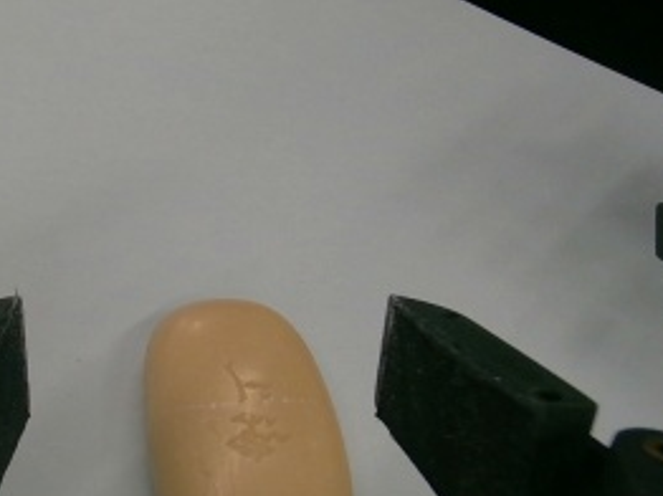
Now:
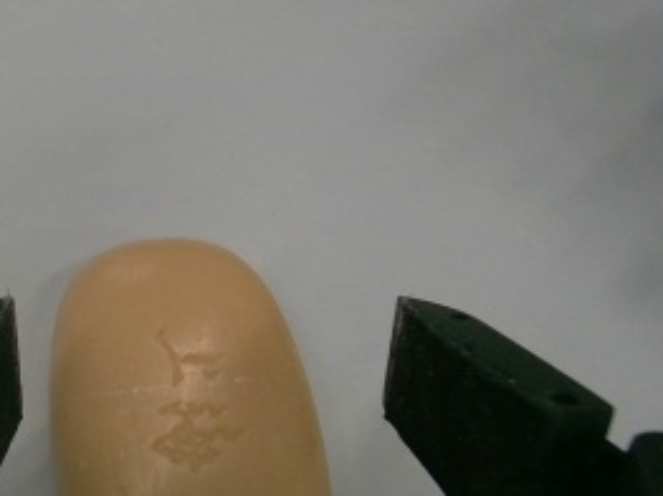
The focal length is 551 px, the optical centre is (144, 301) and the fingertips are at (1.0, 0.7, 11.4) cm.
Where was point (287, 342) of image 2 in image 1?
[317, 376]
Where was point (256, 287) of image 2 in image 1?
[294, 335]
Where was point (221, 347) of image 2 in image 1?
[272, 377]
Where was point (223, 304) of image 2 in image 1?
[272, 346]
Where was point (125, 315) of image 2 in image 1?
[201, 352]
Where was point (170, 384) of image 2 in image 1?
[238, 401]
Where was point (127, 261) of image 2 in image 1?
[197, 313]
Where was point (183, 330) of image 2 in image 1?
[244, 364]
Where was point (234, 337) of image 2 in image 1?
[280, 370]
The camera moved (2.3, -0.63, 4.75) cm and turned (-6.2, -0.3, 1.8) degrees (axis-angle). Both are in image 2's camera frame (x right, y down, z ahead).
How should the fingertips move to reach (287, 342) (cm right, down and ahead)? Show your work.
Match in image 1: (317, 376)
Lens distortion: small
Without the rotation = (317, 376) rotated by (6.2, 0.3, -1.8) degrees = (320, 311)
Shift in x = 320 - 287 = 33 px
Pixels from centre = 320 - 144 = 176 px
Depth = (focal length × move right - pixels from centre × move ahead) / shift = (551 × 2.3 - 176 × 4.75) / 33 = (1267.3 - 836) / 33 = 431.3 / 33 = 13.1 cm
Right of the camera = (x - centre x) × depth / focal length = (287 - 144) × 13.1 / 551 = 3.4 cm
Down from the camera = (y - centre y) × depth / focal length = (342 - 301) × 13.1 / 551 = 1.0 cm
From the fingertips = (right, down, depth) - fingertips = (3.4, 1.0, 13.1) - (1.0, 0.7, 11.4) = (2.4, 0.3, 1.7) cm
Between the fingers? no
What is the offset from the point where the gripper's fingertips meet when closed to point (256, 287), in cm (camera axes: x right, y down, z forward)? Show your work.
Match in image 1: (294, 335)
Lens distortion: small
Without the rotation = (294, 335) rotated by (6.2, 0.3, -1.8) degrees = (297, 271)
Shift in x = 297 - 256 = 41 px
Pixels from centre = 297 - 144 = 153 px
Depth = (focal length × move right - pixels from centre × move ahead) / shift = (551 × 2.3 - 153 × 4.75) / 41 = (1267.3 - 726.75) / 41 = 540.55 / 41 = 13.2 cm
Right of the camera = (x - centre x) × depth / focal length = (256 - 144) × 13.2 / 551 = 2.7 cm
Down from the camera = (y - centre y) × depth / focal length = (287 - 301) × 13.2 / 551 = -0.3 cm
From the fingertips = (right, down, depth) - fingertips = (2.7, -0.3, 13.2) - (1.0, 0.7, 11.4) = (1.7, -1.0, 1.8) cm
Between the fingers? no
